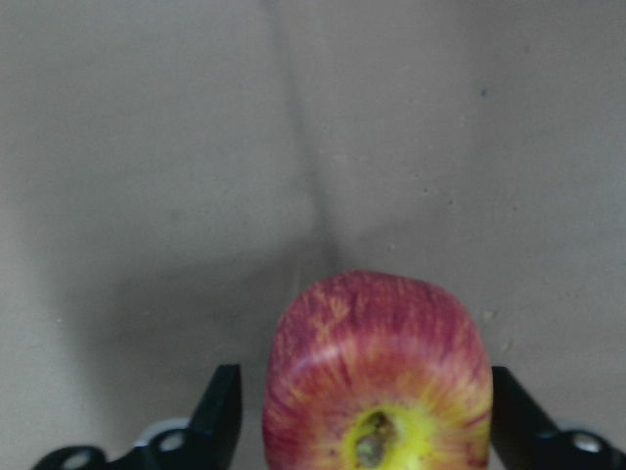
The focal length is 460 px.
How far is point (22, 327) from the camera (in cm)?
17.0
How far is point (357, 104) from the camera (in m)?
0.149
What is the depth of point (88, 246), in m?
0.162
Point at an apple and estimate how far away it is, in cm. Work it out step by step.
Location: (379, 371)
Edge pixels: (268, 370), (490, 370)
Size in the image = 490 − 268 = 222 px
Real size ≈ 5.6 cm
Depth = focal length × real size ÷ size in the image = 460 × 5.6 ÷ 222 = 11.6 cm
